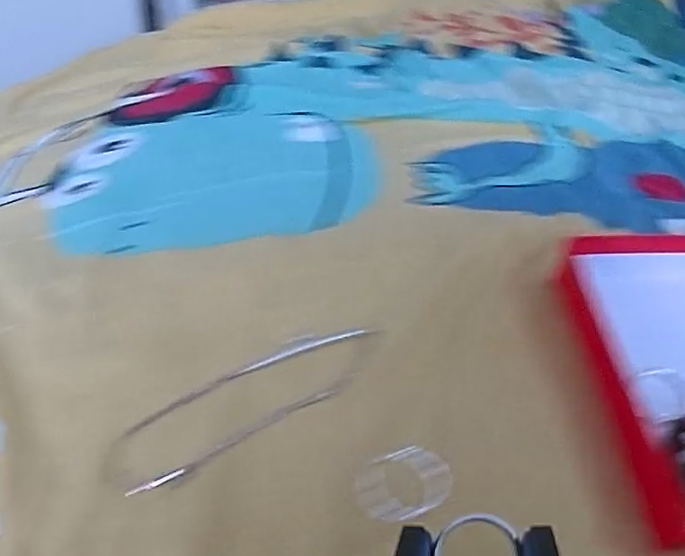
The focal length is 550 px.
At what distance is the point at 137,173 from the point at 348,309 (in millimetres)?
312

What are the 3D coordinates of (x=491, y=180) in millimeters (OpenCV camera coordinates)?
(127, -88, 472)

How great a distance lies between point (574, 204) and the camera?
438 mm

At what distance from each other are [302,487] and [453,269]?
0.187 m

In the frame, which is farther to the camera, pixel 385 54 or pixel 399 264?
pixel 385 54

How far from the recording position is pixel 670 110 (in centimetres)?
62.2

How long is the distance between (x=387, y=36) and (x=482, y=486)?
76.0 centimetres

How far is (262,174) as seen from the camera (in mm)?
506

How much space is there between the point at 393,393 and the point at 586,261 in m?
0.163

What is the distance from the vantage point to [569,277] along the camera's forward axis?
33.6 cm

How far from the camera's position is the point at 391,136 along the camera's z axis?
54.7 cm

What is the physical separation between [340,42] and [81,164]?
0.411 m

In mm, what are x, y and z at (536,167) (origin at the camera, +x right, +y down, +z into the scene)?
(174, -108, 489)

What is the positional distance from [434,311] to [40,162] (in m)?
0.552

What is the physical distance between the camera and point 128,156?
1.880 ft

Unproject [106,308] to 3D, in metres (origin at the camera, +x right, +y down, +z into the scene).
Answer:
(-0.175, 0.014, 0.383)

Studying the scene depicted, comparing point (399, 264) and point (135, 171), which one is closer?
point (399, 264)

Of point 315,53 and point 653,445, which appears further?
point 315,53

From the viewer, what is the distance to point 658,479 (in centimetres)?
22.3

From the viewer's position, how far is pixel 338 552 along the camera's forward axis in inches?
9.38

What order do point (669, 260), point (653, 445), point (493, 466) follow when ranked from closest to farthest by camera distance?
point (653, 445) → point (493, 466) → point (669, 260)

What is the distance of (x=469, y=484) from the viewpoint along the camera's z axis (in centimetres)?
25.9

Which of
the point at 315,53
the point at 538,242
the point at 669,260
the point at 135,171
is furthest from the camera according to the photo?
the point at 315,53
